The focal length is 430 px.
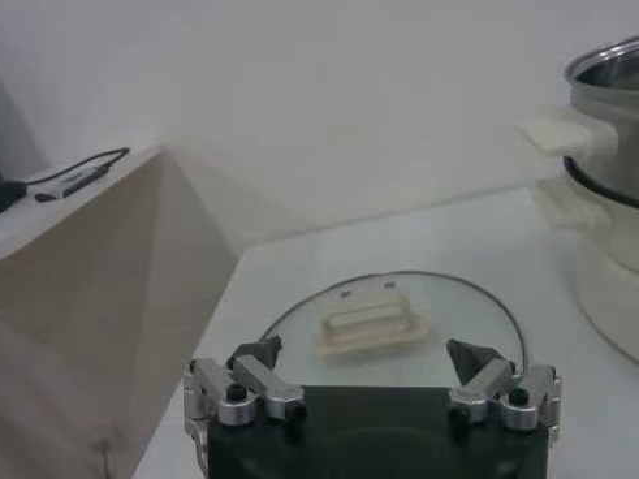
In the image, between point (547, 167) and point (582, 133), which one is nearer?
point (582, 133)

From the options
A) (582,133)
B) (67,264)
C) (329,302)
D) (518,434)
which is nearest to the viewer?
(518,434)

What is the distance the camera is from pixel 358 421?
144 millimetres

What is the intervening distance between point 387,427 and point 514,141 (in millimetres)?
585

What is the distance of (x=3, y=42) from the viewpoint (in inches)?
25.27

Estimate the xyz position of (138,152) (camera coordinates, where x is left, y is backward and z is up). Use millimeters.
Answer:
(260, -636, 125)

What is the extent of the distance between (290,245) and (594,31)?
0.522 meters

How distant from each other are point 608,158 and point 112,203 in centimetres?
71.8

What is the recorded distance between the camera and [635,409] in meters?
0.299

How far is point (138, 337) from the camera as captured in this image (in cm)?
88.0

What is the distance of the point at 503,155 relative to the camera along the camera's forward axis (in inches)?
24.75

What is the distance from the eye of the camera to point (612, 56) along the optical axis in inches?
14.09

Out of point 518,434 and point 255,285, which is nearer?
point 518,434

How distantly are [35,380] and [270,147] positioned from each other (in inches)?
30.15

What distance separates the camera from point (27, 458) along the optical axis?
1.113 metres

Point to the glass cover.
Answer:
(453, 306)

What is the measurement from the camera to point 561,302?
1.351ft

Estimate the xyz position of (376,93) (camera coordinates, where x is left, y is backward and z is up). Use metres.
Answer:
(-0.083, -0.610, 0.210)
